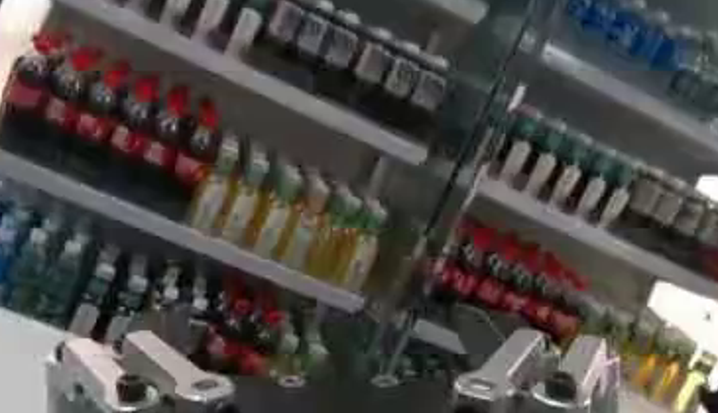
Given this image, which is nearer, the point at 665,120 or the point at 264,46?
the point at 264,46

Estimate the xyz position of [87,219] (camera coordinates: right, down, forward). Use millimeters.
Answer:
(-632, 30, 1456)

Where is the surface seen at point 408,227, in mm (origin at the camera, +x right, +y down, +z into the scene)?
(102, 42, 1437)

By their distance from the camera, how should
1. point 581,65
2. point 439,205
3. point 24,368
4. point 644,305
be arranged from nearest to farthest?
point 24,368 < point 439,205 < point 581,65 < point 644,305

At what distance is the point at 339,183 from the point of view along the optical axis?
1519 millimetres

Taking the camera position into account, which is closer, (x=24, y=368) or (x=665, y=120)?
(x=24, y=368)

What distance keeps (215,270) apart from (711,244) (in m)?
1.251

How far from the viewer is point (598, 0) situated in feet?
5.163

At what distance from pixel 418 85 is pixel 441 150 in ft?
0.536

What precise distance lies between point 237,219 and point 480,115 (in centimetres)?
54.9

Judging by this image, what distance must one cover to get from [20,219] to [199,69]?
541 mm

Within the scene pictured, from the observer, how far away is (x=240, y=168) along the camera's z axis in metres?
1.384

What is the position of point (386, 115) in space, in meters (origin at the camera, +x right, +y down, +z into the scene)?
(0.060, -0.211, 1.491)

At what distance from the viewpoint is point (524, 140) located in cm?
155.7

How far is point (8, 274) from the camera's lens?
126.0 cm

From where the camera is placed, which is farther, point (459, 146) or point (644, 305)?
point (644, 305)

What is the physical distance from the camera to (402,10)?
1.585 m

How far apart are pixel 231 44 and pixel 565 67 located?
2.534 feet

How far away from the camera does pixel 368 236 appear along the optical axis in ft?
4.817

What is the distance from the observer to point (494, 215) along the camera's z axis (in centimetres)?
183.7

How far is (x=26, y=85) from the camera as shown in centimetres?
120.9

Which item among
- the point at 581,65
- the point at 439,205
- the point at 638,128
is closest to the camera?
the point at 439,205

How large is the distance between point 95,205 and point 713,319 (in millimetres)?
1826
